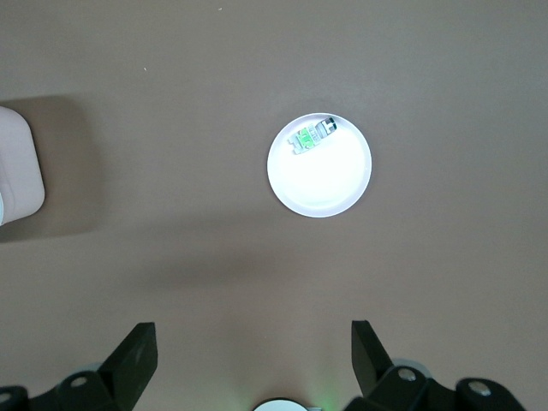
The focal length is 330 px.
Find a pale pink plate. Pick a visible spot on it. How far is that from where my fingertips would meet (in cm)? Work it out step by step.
Where the fingertips would meet: at (254, 327), depth ≈ 16.4 cm
Pale pink plate: at (321, 184), depth ≈ 60.6 cm
Forward = object depth − fingertip depth = 60.6 − 16.4 = 44.2 cm
Right of the fingertips ≈ 9.4 cm
Down from the fingertips ≈ -10.0 cm
Straight-line distance = √(forward² + right² + down²) = √(44.2² + 9.4² + (-10.0)²) = 46.3 cm
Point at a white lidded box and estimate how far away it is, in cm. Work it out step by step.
Pixel: (17, 171)
Opposite edges: (23, 117), (23, 217)
Span in pixels = 217 − 117 = 100 px
Physical span ≈ 17.8 cm
Distance from the camera = focal length × physical span / span in pixels = 330 × 17.8 / 100 = 58.7 cm
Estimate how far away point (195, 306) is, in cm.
65.3
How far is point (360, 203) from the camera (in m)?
0.614
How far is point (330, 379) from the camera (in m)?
0.673
